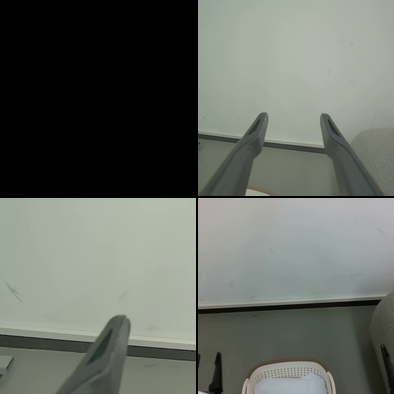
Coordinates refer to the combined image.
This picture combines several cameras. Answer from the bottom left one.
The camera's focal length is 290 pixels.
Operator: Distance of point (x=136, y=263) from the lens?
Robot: 26.8 in.
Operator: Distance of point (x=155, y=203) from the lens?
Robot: 23.7 in.
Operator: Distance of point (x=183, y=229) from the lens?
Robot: 24.2 in.
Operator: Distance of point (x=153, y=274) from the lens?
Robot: 27.0 in.
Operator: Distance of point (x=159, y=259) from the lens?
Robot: 26.1 in.
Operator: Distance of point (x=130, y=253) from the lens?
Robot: 26.4 in.
